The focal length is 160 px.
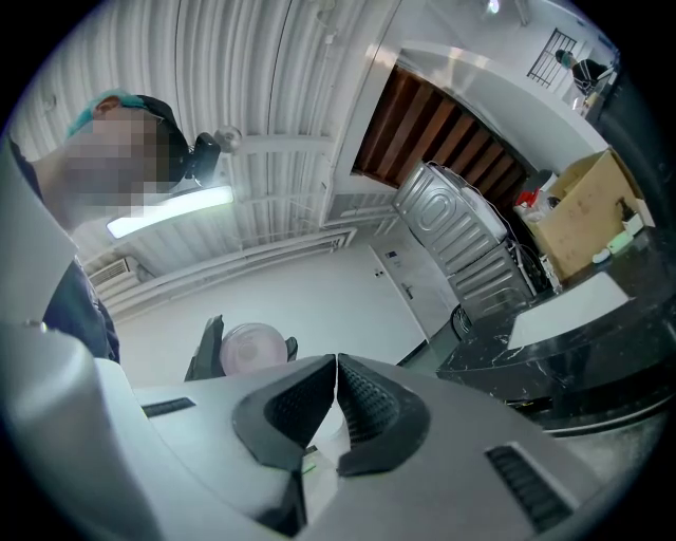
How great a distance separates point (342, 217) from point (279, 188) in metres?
0.966

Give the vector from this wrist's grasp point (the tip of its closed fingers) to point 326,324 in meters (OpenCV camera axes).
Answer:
(-0.145, 0.667, 1.988)

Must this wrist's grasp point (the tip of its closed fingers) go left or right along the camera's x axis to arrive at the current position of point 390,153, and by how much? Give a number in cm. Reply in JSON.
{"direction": "right", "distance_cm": 61.0}

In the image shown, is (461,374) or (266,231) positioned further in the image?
(266,231)

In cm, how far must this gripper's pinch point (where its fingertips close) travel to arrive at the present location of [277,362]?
12.1

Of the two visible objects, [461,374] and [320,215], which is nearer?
[461,374]

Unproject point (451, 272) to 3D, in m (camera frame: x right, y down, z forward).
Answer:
(0.858, 0.002, 1.059)

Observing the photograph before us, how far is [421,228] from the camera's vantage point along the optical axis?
46.32 inches

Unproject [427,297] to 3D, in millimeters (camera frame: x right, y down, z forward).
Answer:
(1730, 498, 2843)

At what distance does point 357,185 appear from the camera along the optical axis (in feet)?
6.120

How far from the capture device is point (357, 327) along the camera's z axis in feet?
7.209

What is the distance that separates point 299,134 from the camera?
1231mm

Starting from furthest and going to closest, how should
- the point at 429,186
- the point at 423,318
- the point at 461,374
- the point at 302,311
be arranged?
the point at 423,318
the point at 302,311
the point at 429,186
the point at 461,374

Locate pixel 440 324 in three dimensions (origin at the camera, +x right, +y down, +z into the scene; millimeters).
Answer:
(1945, 1005, 2632)

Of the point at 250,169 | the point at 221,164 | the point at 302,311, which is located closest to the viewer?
the point at 221,164

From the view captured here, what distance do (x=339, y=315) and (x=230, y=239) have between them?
1.813m

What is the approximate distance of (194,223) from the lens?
4.466 ft

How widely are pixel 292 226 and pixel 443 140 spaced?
2266 millimetres

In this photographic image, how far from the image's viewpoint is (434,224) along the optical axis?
1073 mm

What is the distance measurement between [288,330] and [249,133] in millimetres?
2146

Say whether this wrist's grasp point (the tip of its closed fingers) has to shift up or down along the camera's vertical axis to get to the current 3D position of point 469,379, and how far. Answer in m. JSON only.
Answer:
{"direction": "down", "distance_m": 0.329}

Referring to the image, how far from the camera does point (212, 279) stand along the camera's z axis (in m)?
1.845

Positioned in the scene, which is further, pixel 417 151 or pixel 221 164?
pixel 417 151

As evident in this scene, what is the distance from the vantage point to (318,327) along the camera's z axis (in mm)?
2048

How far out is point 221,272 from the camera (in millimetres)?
1896

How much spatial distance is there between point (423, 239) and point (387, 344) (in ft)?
5.476

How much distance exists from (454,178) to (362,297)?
6.347 feet
